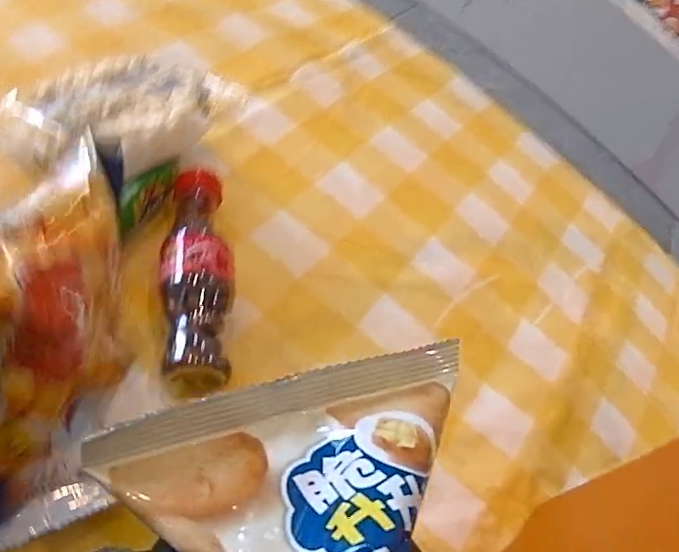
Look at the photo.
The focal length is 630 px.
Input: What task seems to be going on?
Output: Picking up or sorting snacks
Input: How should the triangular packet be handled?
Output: Grip it gently by its sealed edge so the contents aren't crushed.
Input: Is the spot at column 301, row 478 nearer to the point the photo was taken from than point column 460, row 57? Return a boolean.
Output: True
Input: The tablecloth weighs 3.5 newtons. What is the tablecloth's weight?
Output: 3.5 newtons
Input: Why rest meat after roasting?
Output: Resting lets the juices settle back through the meat, so less is lost when it is cut.
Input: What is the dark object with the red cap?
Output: It is a small bottle that looks like cola.
